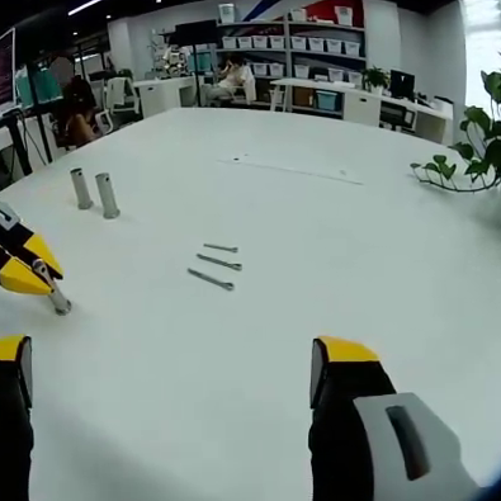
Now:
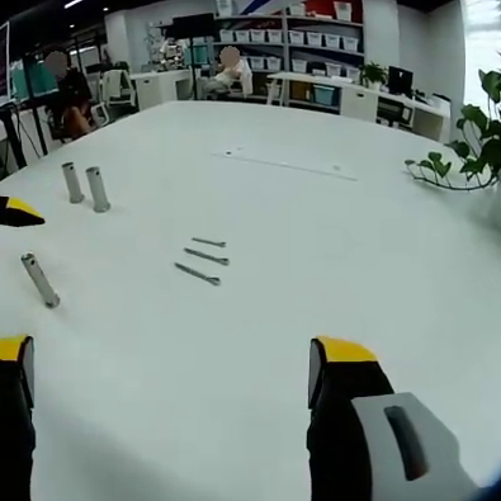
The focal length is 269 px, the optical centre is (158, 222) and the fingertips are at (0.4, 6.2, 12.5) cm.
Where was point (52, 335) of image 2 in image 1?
[60, 341]
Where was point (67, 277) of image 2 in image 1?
[78, 283]
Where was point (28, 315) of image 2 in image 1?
[37, 321]
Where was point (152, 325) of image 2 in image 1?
[165, 331]
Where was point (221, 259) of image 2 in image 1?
[234, 264]
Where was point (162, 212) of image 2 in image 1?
[172, 218]
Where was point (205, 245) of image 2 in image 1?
[218, 250]
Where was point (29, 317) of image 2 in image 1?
[38, 324]
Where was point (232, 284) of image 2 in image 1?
[243, 290]
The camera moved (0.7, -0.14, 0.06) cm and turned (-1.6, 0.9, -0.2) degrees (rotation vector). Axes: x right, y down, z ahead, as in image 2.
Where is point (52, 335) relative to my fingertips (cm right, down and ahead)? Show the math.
Match in image 1: (60, 341)
Lens distortion: too large to triangulate
Estimated depth ≈ 21.8 cm
Right of the camera ≈ -9.8 cm
Down from the camera ≈ 10.4 cm
From the fingertips = (right, down, depth) - fingertips = (-9.8, 10.4, 21.8) - (0.4, 6.2, 12.5) = (-10.2, 4.2, 9.3) cm
Would closing now pinch that exact spot? no
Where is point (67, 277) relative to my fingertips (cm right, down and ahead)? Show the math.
Match in image 1: (78, 283)
Lens distortion: small
Corrected for the turn = (78, 283) rotated by (1.6, -0.9, 0.2) degrees = (74, 275)
Disparity in x = 74 - 67 = 7 px, too small to triangulate
Estimated depth ≈ 28.3 cm
Right of the camera ≈ -10.1 cm
Down from the camera ≈ 6.1 cm
From the fingertips = (right, down, depth) - fingertips = (-10.1, 6.1, 28.3) - (0.4, 6.2, 12.5) = (-10.5, -0.1, 15.8) cm
Would closing now pinch that exact spot? no
